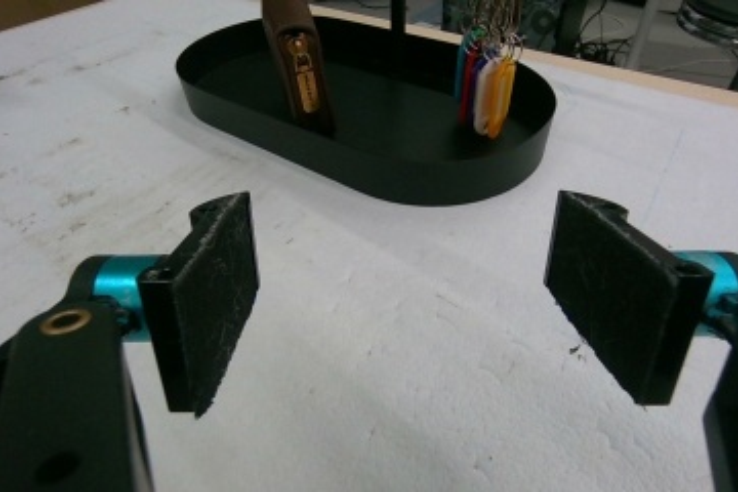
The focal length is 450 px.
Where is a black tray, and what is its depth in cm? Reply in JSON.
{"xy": [411, 175], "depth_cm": 23.7}
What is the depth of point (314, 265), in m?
0.22
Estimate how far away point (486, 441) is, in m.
0.16
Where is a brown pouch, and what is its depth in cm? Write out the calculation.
Location: (310, 91)
Endpoints: (279, 72), (320, 60)
Span in the image = √((320 − 279)² + (72 − 60)²) = 43 px
Physical span ≈ 2.6 cm
Depth = focal length × physical span / span in the image = 450 × 2.6 / 43 = 27.2 cm
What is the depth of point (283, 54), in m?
0.26
